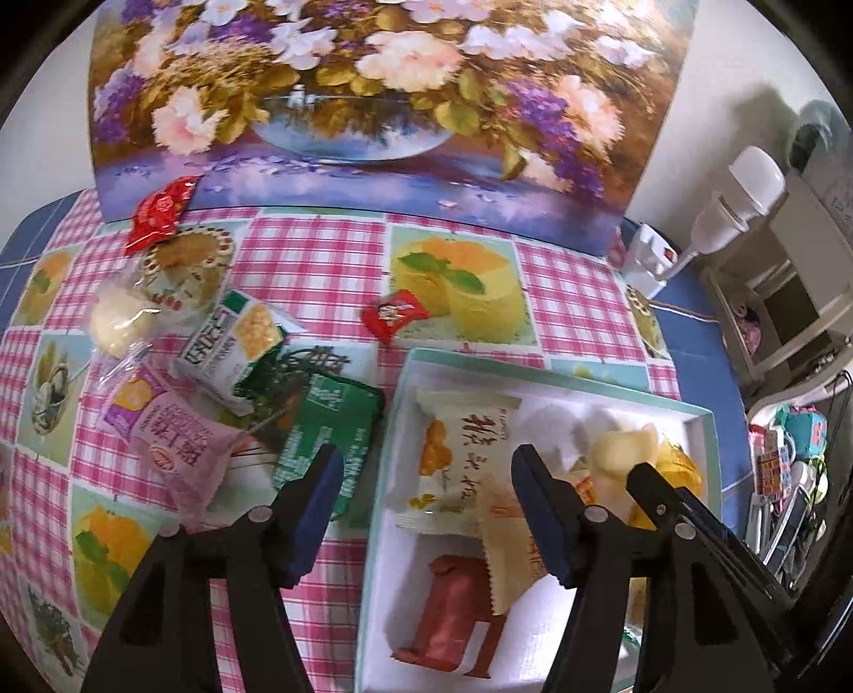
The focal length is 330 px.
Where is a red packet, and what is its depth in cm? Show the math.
Location: (398, 309)
Endpoints: (383, 298), (402, 327)
Apparent span = √((402 − 383)² + (327 − 298)²) = 35 px
Actual span ≈ 2.4 cm
Distance from the camera = focal length × actual span / apparent span = 330 × 2.4 / 35 = 22.6 cm
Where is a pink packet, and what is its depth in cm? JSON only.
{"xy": [191, 448], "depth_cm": 13.5}
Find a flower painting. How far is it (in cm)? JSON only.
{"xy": [516, 116], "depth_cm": 20.7}
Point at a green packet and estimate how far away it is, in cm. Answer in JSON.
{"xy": [339, 412], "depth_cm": 17.1}
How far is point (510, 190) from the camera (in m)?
0.26
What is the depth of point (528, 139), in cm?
22.2
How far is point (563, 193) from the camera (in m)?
0.26
